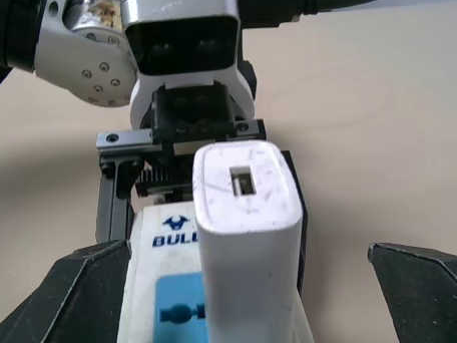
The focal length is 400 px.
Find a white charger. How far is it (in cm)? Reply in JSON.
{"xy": [246, 194], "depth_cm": 10.2}
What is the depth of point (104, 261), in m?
0.083
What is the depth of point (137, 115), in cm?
20.5
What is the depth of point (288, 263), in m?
0.098
